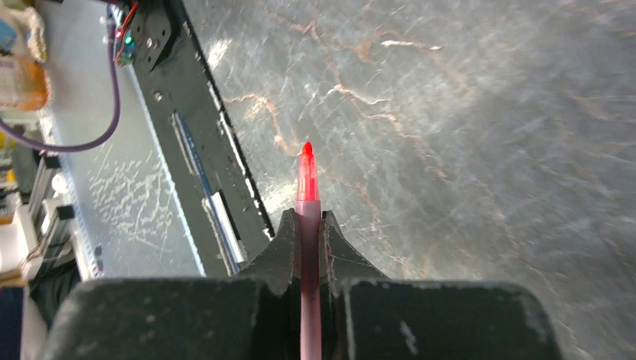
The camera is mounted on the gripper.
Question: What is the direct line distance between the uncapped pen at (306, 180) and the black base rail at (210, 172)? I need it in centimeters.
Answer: approximately 20.3 centimeters

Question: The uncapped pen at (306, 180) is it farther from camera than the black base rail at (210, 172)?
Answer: no

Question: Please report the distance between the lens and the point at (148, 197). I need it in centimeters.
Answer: approximately 39.9 centimeters

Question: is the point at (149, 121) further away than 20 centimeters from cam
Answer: yes

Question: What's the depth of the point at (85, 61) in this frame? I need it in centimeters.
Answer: approximately 48.7 centimeters

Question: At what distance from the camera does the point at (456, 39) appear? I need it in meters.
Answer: approximately 0.161 meters

